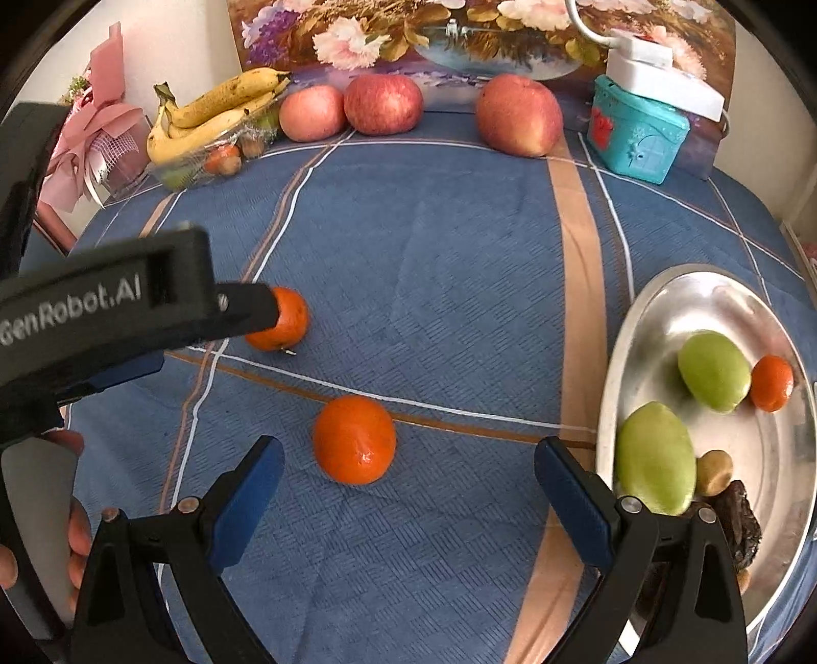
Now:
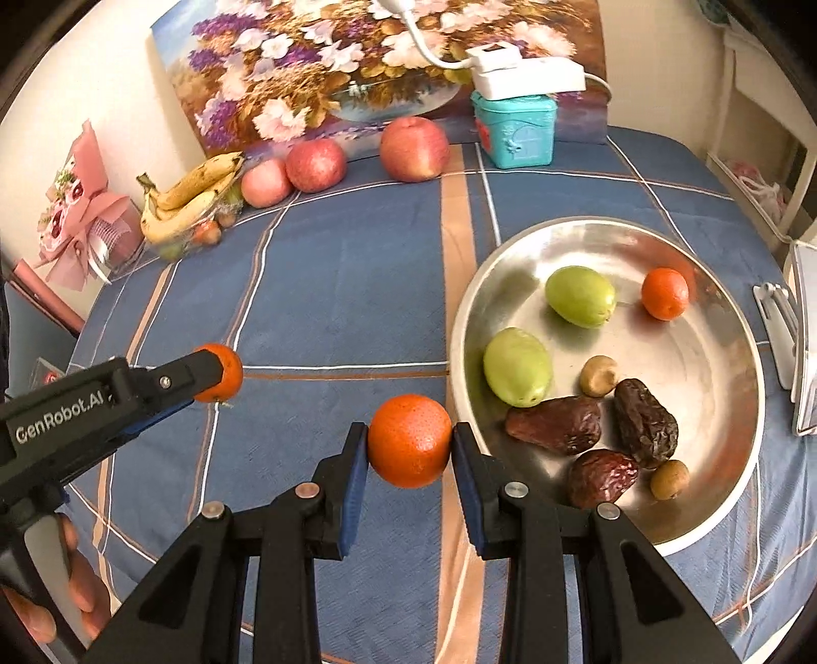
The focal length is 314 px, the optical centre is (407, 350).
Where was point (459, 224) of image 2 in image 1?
[581, 227]
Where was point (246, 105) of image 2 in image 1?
[308, 20]
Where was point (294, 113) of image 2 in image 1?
[368, 39]
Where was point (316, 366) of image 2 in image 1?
[360, 391]
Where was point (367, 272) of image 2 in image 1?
[453, 258]
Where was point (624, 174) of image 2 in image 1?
[726, 222]
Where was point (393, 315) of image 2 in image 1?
[490, 336]
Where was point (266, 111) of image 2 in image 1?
[332, 29]
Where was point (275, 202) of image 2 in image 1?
[320, 137]
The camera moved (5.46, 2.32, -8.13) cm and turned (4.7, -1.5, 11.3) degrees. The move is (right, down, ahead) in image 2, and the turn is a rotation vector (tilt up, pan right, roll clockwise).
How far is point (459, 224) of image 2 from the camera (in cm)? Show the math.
Same point in image 1: (581, 227)
Lens distortion: too large to triangulate
Estimated depth: about 25.4 cm
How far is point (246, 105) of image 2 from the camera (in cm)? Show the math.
Same point in image 1: (308, 20)
Lens distortion: too large to triangulate
Estimated depth: about 29.5 cm
